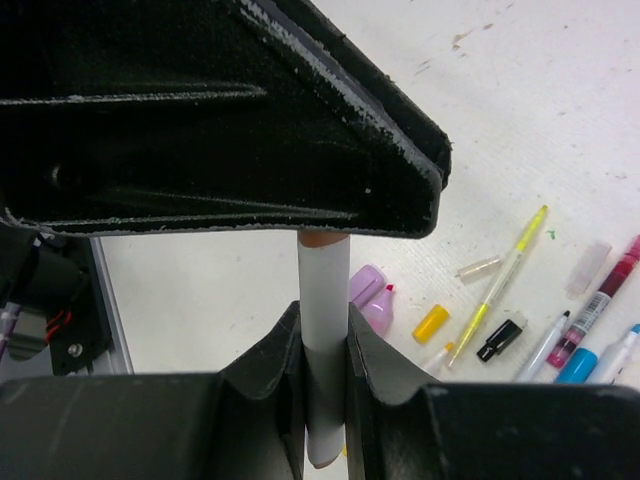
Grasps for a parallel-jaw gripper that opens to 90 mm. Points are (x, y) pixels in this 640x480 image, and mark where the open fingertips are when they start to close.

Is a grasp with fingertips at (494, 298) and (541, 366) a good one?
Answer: Yes

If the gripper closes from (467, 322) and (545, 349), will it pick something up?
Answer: No

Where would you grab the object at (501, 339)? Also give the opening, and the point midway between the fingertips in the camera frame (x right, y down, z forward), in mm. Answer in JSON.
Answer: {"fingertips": [[482, 378], [526, 318]], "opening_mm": 52, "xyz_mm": [123, 71, 273]}

